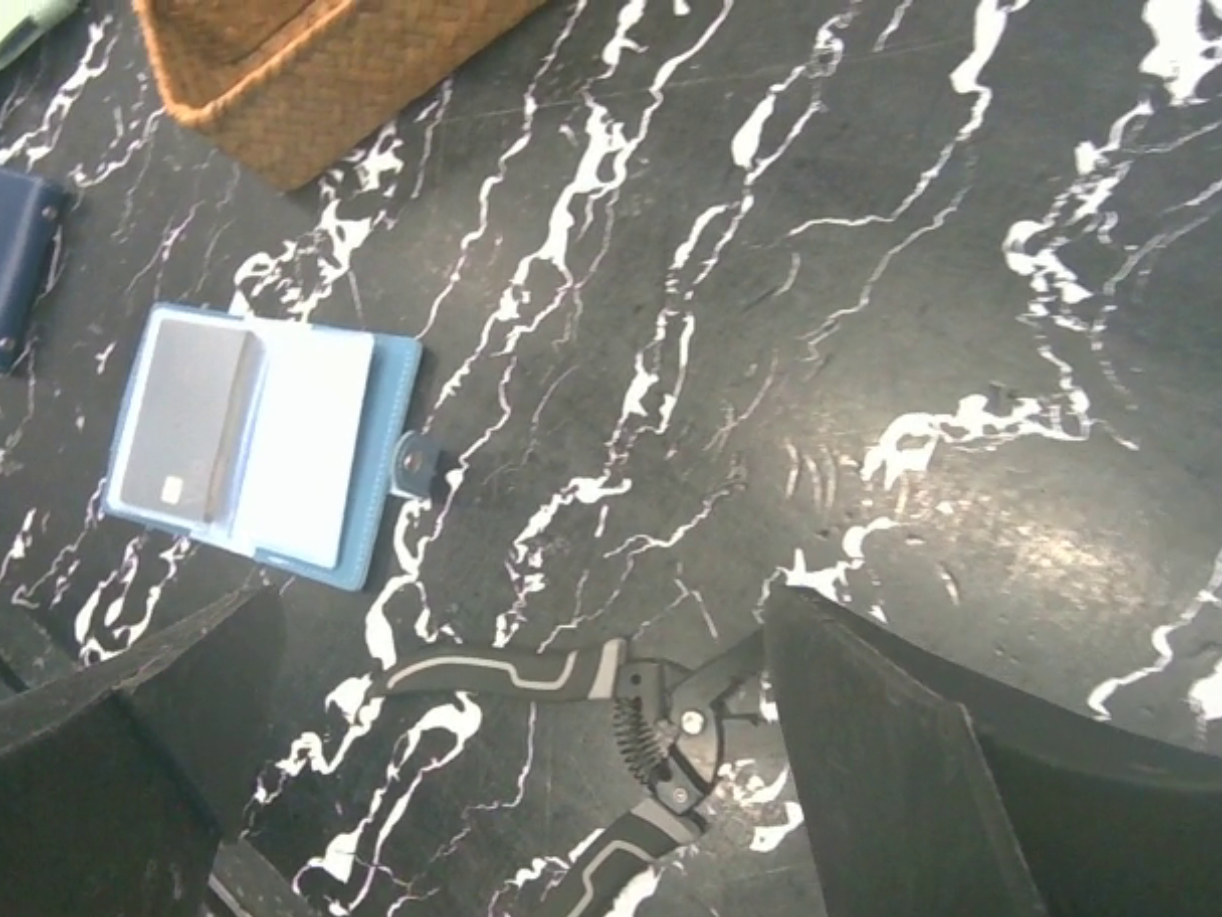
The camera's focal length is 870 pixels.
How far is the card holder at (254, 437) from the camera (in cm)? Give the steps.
Actual span ≈ 10.1 cm
Edge pixels: (247, 555), (300, 323)
Span in the image = sqrt((300 - 247)^2 + (555 - 323)^2) = 238 px
Depth = focal length * actual span / span in the image = 870 * 10.1 / 238 = 36.9 cm
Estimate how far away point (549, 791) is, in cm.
31.0
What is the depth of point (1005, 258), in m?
0.272
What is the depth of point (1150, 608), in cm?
24.4
